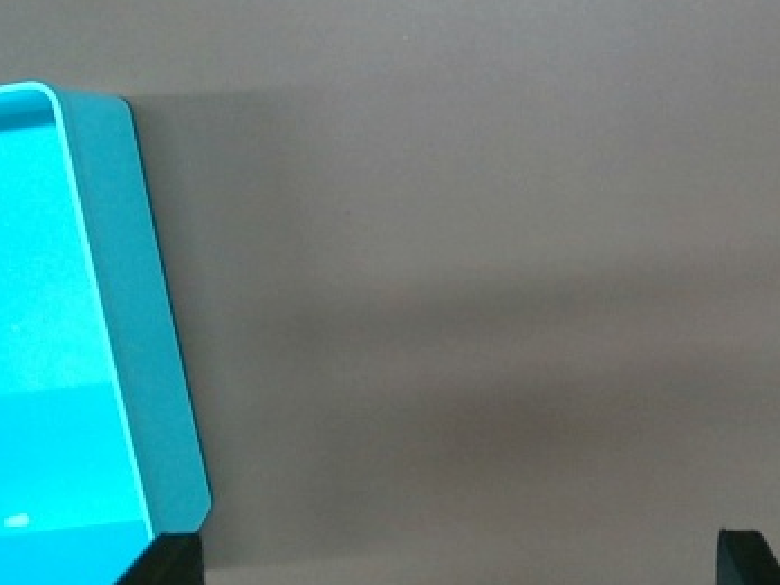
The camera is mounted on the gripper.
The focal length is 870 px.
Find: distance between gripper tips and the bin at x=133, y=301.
0.438 metres.

